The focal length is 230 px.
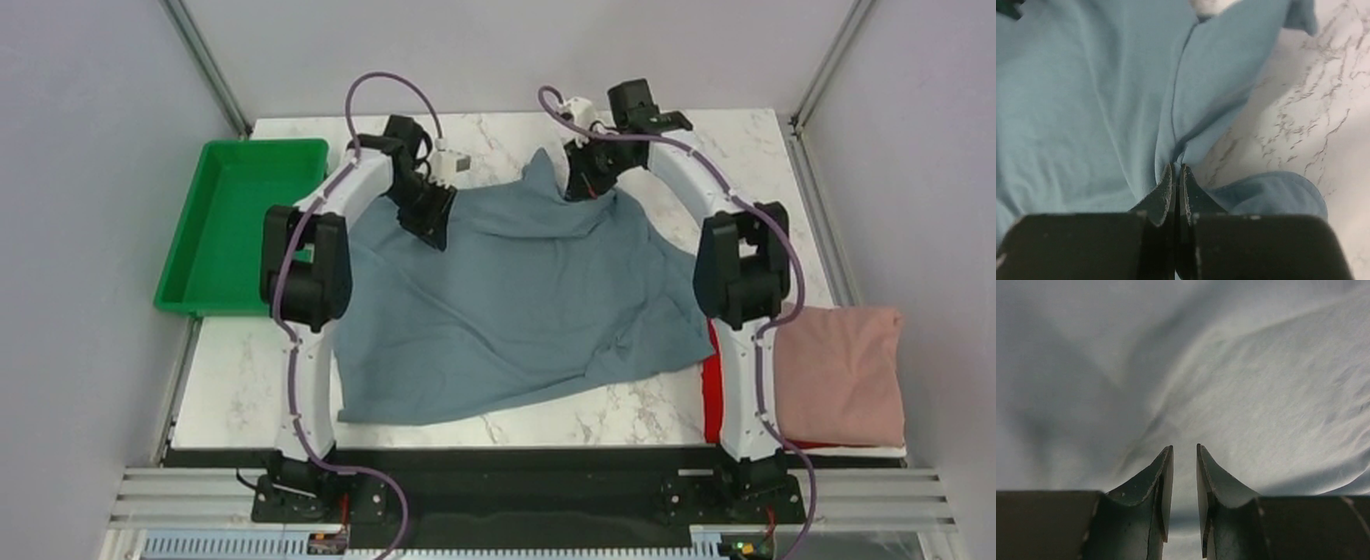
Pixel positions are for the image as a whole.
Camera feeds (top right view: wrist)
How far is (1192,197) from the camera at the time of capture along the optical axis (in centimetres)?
9.3

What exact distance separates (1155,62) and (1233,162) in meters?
0.12

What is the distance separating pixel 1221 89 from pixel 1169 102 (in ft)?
0.14

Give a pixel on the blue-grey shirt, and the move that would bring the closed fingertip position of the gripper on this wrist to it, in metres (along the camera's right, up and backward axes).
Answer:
[1083,105], offset (-0.106, 0.060, -0.102)

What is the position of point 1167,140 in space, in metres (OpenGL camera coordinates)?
(-0.011, 0.000, -0.170)

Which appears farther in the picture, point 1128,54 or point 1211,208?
point 1128,54

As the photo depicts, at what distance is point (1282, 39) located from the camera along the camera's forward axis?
0.658 ft

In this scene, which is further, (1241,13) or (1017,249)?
(1241,13)

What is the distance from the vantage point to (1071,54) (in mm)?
248

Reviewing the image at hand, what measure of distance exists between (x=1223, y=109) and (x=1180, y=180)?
0.09 meters

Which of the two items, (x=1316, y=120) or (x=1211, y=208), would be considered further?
(x=1316, y=120)

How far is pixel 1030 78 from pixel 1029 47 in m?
0.04

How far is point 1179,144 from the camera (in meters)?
0.17

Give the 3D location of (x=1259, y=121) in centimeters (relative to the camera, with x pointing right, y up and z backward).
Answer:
(7.3, 1.8, -21.3)

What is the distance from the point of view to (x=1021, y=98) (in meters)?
0.27

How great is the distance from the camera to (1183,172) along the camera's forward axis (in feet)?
0.43

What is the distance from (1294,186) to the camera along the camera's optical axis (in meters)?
0.20

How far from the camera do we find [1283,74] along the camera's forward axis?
0.668 ft
